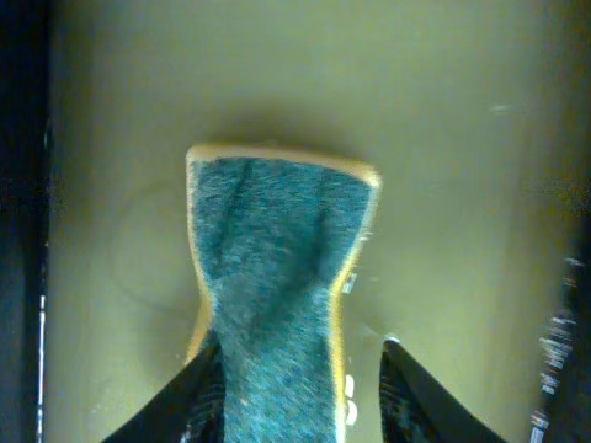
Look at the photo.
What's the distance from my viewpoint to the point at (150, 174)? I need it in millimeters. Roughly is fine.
about 134 mm
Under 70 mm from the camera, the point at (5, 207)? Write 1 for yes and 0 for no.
0
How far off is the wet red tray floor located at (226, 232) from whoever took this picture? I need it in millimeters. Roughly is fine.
not in this picture
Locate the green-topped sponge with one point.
(273, 283)
